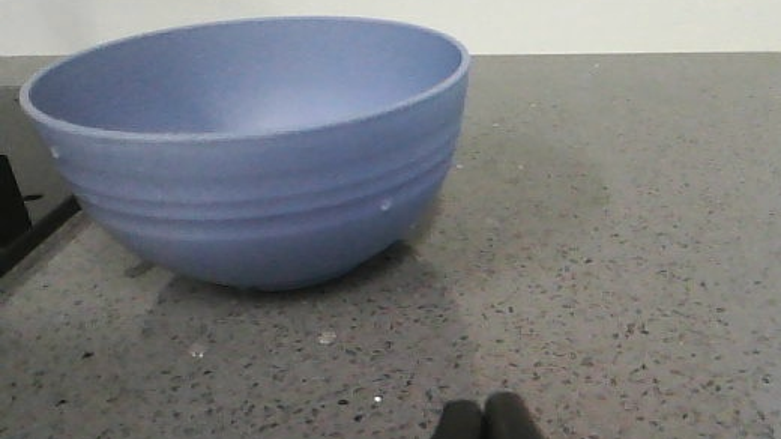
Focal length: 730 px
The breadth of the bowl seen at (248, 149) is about 4.8 inches.
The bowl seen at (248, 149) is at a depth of 7.8 inches.
